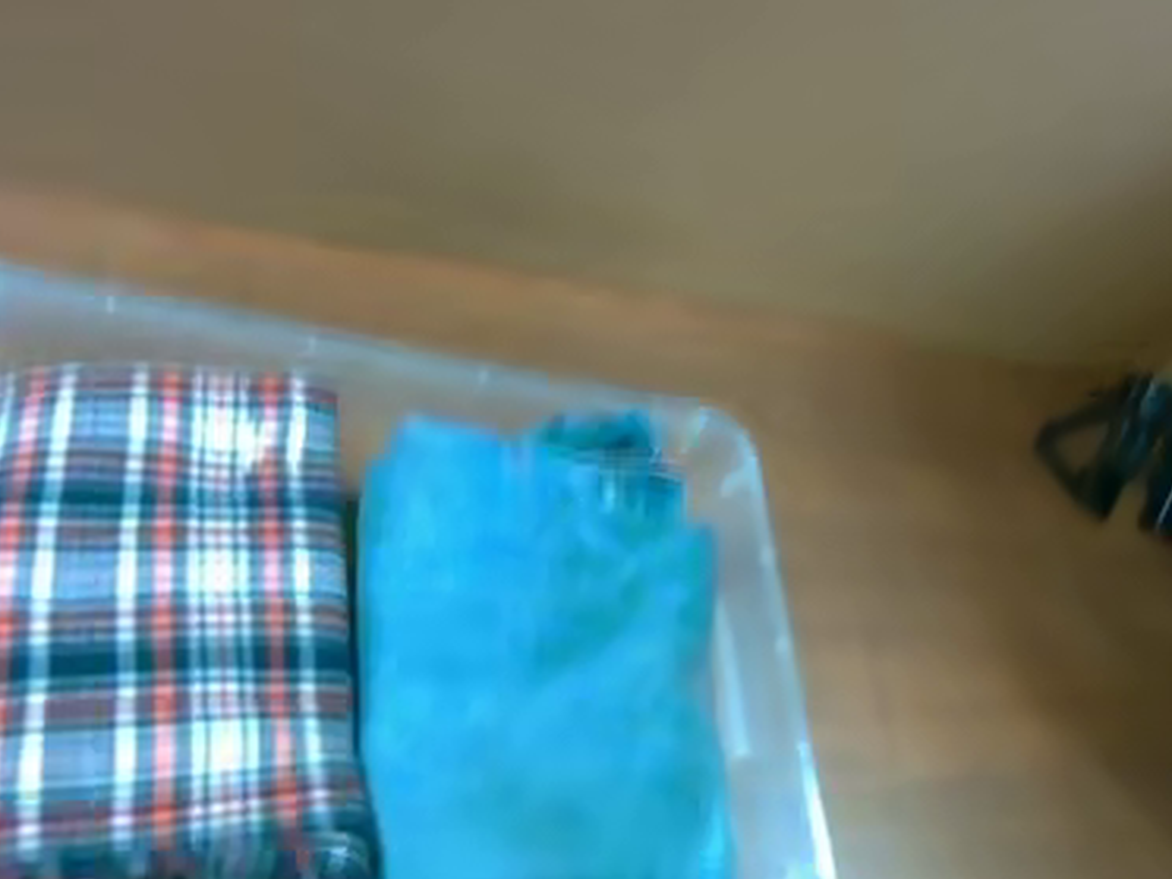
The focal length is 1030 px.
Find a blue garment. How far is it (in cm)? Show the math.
Position in the image: (534, 587)
Opposite edges: (364, 679), (707, 666)
Size in pixels = √((707 - 364)² + (679 - 666)²) = 343 px
Real size ≈ 15.9 cm
Depth = focal length × real size / size in pixels = 1030 × 15.9 / 343 = 47.7 cm
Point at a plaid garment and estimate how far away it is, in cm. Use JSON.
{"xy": [149, 697], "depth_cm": 37.4}
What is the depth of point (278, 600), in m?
0.421
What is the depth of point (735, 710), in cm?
52.8
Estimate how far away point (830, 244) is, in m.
0.749
